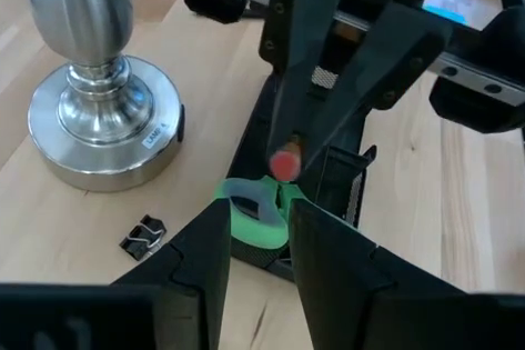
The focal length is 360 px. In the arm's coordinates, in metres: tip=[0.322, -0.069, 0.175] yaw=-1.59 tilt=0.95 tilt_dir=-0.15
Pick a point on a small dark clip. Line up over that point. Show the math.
Small dark clip: pixel (141, 243)
Going straight down, the gripper lands at: (190, 317)
Offset right in the image ≈ -0.039 m
Offset up in the image ≈ 0.051 m
Image right, in the arm's axes = (cos(yaw), sin(yaw)) = (cos(-1.59), sin(-1.59)) = (-0.019, -1.000)
Image up, in the arm's axes = (-sin(yaw), cos(yaw)) = (1.000, -0.019)
Move = offset right * image right + offset up * image up = -0.039 * (-0.019, -1.000) + 0.051 * (1.000, -0.019) = (0.052, 0.038) m
Target = tip + move = (0.322, -0.069) + (0.052, 0.038) = (0.374, -0.031) m
Distance to move = sqrt(0.052^2 + 0.038^2) = 0.064 m
Lined up to begin with (within 0.02 m)? 0.064 >= 0.02, so no
